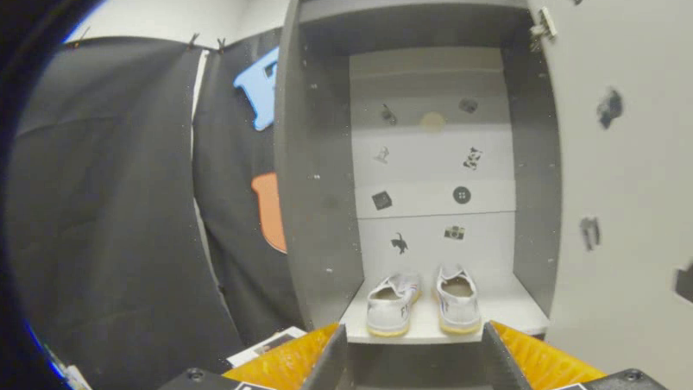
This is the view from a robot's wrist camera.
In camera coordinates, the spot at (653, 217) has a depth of 4.4 in.
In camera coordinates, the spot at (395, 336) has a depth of 14.1 in.
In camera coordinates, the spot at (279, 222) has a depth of 36.2 in.
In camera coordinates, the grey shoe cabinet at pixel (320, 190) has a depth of 17.7 in.
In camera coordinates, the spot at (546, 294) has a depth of 12.7 in.
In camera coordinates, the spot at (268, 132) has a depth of 37.4 in.
